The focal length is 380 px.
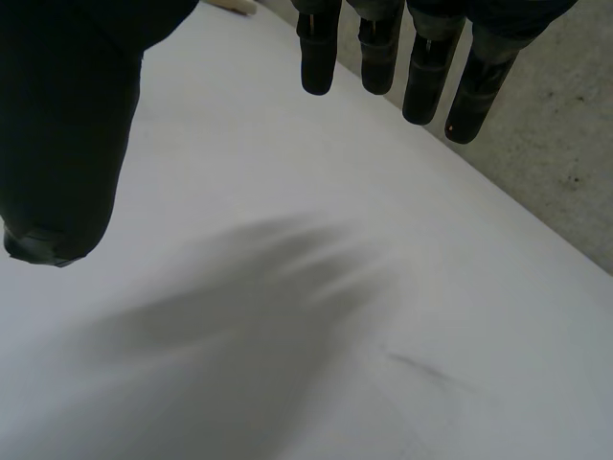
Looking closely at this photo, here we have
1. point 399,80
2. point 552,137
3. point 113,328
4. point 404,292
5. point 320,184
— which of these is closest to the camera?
point 113,328

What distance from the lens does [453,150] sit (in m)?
0.67

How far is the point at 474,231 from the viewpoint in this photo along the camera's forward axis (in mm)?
412

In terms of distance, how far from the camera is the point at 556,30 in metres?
0.55

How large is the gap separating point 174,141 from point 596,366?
385 millimetres

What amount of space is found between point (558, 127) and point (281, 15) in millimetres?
629

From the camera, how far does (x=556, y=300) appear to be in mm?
377

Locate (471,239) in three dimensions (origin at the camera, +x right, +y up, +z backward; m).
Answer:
(0.176, -0.013, -0.393)

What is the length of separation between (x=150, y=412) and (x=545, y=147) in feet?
2.13

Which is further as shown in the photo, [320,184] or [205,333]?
[320,184]

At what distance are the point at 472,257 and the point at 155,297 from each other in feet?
0.97

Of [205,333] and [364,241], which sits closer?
[205,333]

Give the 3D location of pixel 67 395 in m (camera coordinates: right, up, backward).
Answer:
(-0.083, -0.059, -0.131)

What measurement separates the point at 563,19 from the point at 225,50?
487mm

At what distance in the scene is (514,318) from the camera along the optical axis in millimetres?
309

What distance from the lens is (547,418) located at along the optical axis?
9.19 inches

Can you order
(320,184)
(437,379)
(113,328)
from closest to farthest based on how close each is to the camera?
(113,328), (437,379), (320,184)

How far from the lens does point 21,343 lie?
0.450 feet

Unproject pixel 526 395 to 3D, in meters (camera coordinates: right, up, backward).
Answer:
(0.144, -0.108, -0.240)

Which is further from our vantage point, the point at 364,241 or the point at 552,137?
the point at 552,137

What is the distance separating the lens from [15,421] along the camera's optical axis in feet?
0.40

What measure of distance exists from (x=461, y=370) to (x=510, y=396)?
3.6 cm

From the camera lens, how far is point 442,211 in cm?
41.0
